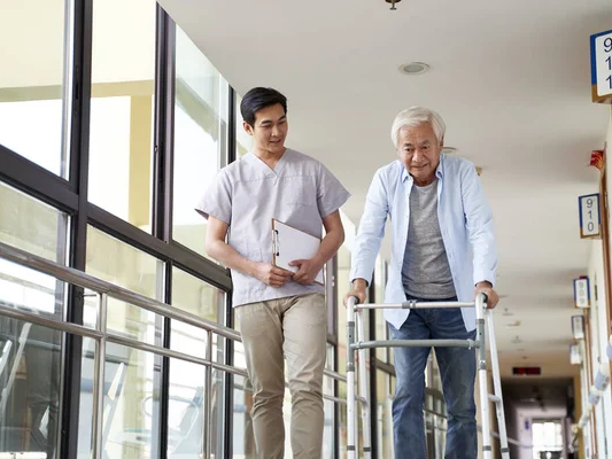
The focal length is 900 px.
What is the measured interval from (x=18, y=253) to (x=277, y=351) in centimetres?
94

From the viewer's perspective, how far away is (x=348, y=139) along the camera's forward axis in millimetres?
6578

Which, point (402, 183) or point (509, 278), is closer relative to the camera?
point (402, 183)

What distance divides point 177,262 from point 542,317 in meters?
10.8

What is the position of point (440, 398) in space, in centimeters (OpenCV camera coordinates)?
(193, 243, 1292)

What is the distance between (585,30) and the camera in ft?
15.4

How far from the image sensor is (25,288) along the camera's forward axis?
3.19 m

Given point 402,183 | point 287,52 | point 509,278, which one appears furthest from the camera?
point 509,278

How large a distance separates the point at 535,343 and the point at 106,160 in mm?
14957

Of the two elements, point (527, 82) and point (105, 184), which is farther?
point (527, 82)

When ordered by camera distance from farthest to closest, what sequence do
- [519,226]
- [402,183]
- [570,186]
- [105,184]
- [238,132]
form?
1. [519,226]
2. [570,186]
3. [238,132]
4. [105,184]
5. [402,183]

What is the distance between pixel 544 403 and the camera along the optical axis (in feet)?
96.6

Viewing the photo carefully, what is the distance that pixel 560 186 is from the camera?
25.3 feet

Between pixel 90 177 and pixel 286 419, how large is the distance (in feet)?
11.2

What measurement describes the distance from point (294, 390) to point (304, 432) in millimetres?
122

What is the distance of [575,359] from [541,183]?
7.91 metres

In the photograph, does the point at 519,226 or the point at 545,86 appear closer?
the point at 545,86

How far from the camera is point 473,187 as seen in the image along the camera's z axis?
286 centimetres

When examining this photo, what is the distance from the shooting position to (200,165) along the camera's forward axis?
527 cm

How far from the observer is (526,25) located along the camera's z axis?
15.3 feet

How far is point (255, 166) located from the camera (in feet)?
9.20

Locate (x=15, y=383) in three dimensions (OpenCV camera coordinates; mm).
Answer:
(-988, 525, 3041)

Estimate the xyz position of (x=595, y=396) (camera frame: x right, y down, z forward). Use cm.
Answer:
(293, 169, 913)
